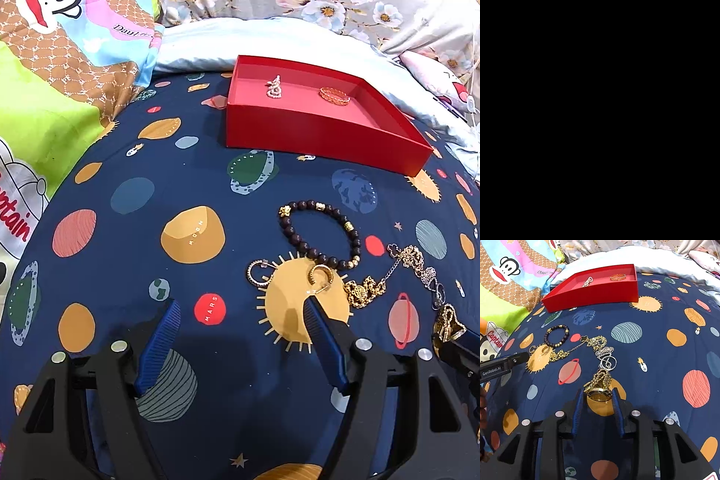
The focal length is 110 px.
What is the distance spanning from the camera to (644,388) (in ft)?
0.391

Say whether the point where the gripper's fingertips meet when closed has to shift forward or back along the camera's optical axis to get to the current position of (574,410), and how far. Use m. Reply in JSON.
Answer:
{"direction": "back", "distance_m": 0.046}

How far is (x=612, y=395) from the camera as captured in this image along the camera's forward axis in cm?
10.7

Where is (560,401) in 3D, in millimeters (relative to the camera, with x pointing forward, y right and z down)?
(135, -51, 53)

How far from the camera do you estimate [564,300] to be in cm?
24.2

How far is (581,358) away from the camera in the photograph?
6.50 inches

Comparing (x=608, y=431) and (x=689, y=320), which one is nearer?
(x=608, y=431)

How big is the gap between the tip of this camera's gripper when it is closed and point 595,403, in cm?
1.0

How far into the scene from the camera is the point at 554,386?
0.493ft

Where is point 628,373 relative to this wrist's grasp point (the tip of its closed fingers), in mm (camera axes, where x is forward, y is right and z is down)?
(7, 36, -26)

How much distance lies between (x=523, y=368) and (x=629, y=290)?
261 millimetres

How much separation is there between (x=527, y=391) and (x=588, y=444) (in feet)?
0.429

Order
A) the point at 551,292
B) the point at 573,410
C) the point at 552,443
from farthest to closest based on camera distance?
the point at 551,292 → the point at 573,410 → the point at 552,443

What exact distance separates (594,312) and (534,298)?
15.16 inches

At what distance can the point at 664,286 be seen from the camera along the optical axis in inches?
9.46

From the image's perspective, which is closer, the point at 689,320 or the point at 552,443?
the point at 552,443

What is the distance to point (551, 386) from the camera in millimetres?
150

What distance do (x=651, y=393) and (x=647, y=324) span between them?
113mm

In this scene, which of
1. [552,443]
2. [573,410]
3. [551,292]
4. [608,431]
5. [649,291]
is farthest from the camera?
[551,292]

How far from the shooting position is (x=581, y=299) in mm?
233

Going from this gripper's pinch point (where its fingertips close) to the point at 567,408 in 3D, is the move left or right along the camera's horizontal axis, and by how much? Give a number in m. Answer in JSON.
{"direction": "left", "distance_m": 0.024}

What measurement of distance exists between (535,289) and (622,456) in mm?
635

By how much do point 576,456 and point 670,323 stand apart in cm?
23.3

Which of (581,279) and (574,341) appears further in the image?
(581,279)

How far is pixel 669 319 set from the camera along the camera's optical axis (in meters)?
0.165

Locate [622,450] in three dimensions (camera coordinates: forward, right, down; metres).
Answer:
(0.088, 0.023, 0.091)

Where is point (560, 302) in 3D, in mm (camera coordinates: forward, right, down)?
(250, -99, -144)
